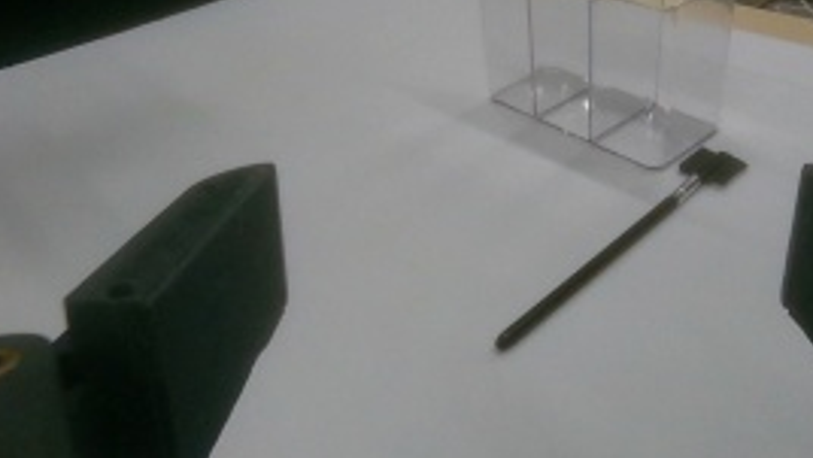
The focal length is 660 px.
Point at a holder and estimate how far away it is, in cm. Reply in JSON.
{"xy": [577, 10], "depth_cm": 32.0}
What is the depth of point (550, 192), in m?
0.324
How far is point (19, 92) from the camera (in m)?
0.465
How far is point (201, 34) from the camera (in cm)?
53.0
